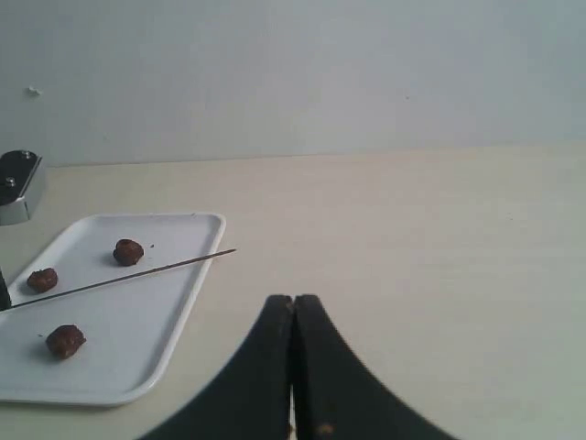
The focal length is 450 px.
[request] Give me the range from the camera to the spot at pixel (52, 255). Measure in mm. Roughly is fine. Digits only.
[reply] 510
[request] I'd like the distance from the camera to the spot at pixel (276, 237). Measure in mm. Roughly is fine. Digits only.
[reply] 507
[request] Estimate the camera's range to the spot at pixel (224, 320). Measure in mm. Roughly is fine. Digits only.
[reply] 403
[request] Give me the direct distance from the spot at pixel (233, 71) to the spot at pixel (153, 253). Measure in mm. Roughly is fine. Digits only.
[reply] 283
[request] I need the actual distance from the spot at pixel (276, 237) to the spot at pixel (52, 255), not the on-screen one. Measure in mm. Roughly is fine. Digits only.
[reply] 252
[request] How far apart, point to point, are the spot at pixel (342, 144) and the spot at pixel (415, 418), in mm? Roughly is fine. Digits only.
[reply] 622
[request] From the camera, how far is the spot at pixel (233, 71), in mm? Roughly is fine. Digits only.
[reply] 632
